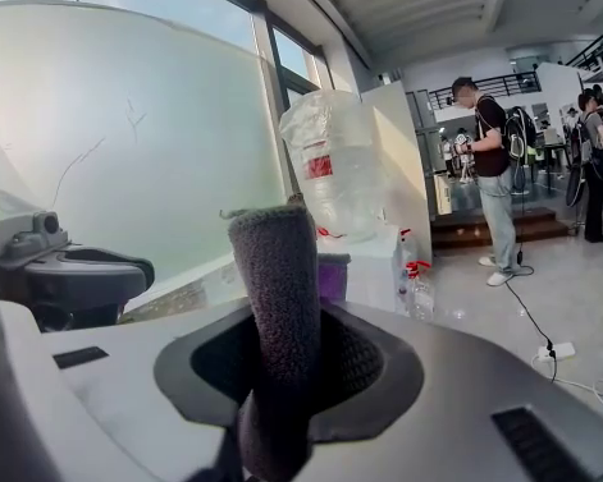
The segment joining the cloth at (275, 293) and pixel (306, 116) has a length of 22.0 inches.
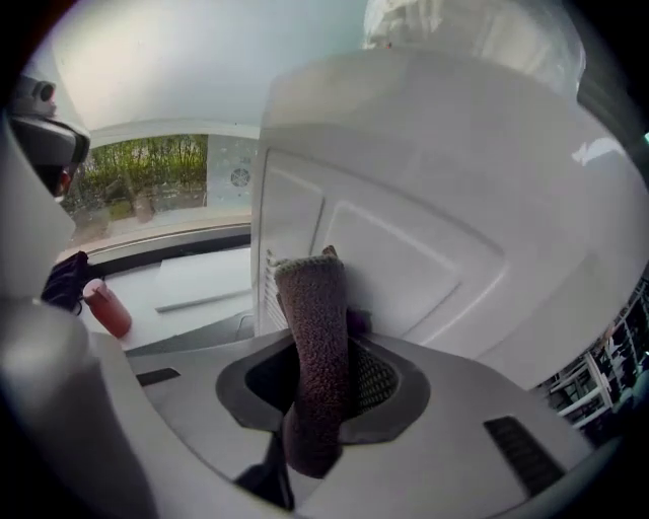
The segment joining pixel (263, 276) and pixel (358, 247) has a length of 5.7 inches.
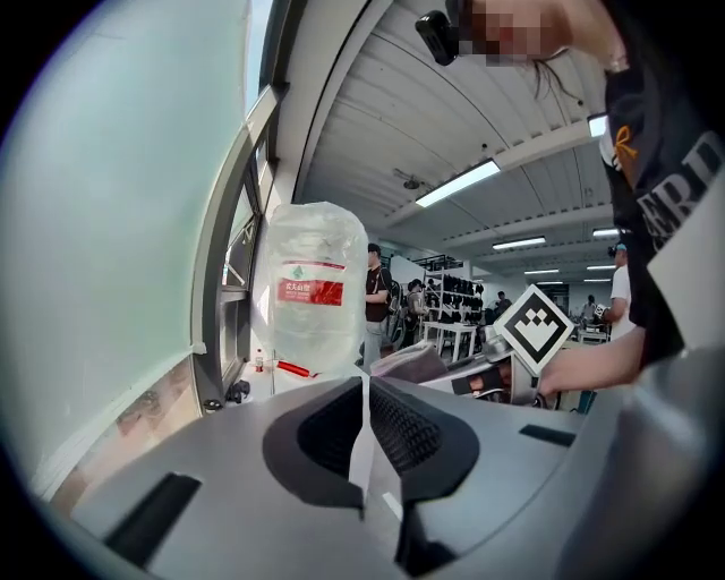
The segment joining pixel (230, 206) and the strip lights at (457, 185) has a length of 84.5 inches.
